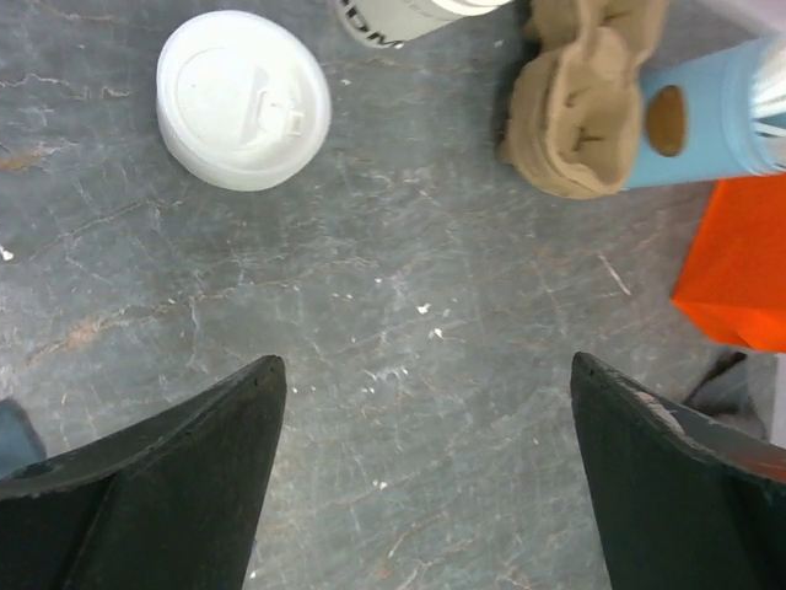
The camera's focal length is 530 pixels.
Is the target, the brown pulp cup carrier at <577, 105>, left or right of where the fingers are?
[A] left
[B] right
B
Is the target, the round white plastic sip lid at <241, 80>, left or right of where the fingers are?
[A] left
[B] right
A
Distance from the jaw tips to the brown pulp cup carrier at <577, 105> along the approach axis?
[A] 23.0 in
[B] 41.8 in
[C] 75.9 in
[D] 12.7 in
D
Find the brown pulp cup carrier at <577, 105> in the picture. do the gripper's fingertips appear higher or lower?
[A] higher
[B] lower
B
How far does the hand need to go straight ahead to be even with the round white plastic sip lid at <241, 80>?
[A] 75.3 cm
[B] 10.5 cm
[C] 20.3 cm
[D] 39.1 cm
C
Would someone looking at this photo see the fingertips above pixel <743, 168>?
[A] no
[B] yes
A
